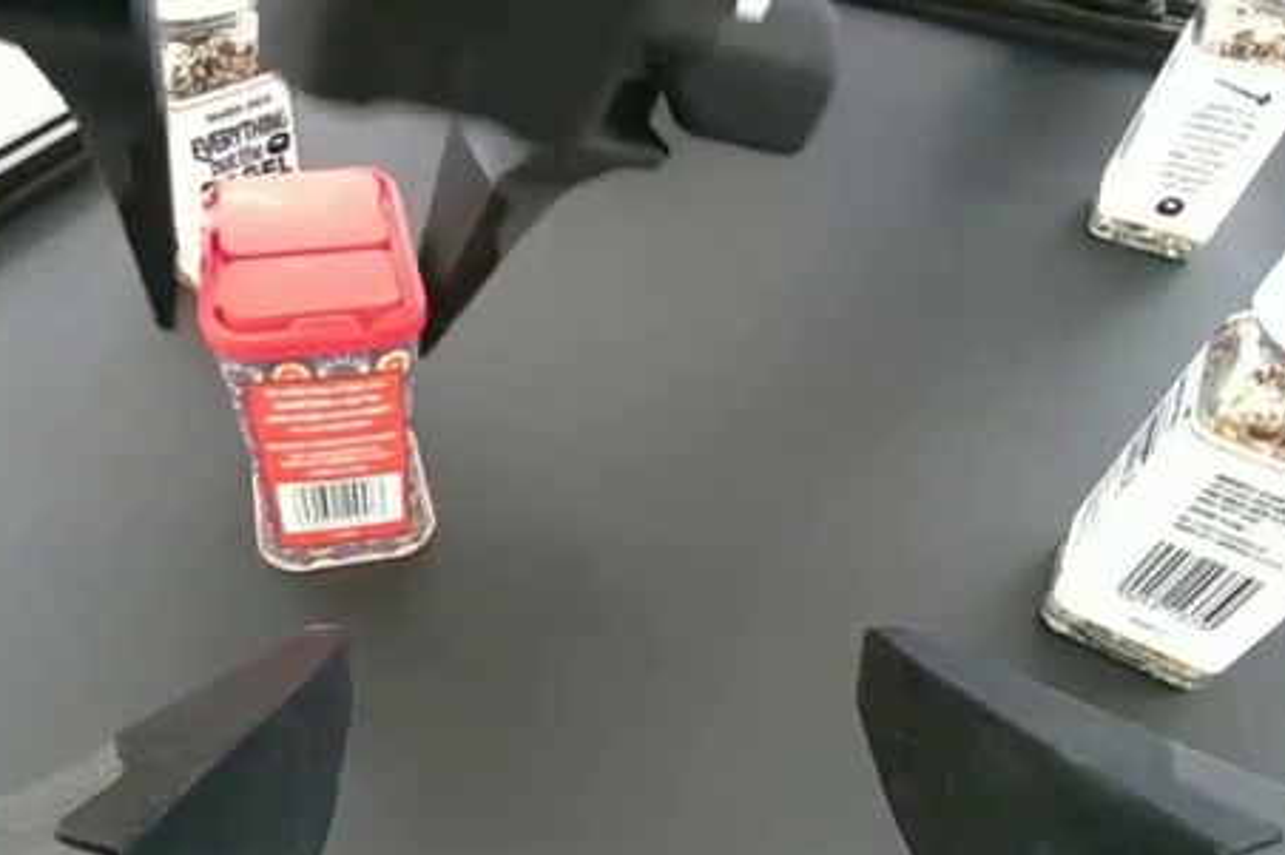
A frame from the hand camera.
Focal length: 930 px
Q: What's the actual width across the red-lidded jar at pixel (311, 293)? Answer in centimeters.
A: 4.0 cm
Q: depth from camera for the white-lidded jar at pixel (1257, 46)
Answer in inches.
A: 12.3 in
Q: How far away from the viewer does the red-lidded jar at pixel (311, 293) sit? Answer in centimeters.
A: 19.3 cm
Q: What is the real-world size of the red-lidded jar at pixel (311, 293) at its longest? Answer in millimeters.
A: 98 mm
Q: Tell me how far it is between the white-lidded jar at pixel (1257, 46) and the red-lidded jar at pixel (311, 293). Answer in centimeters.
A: 34.1 cm
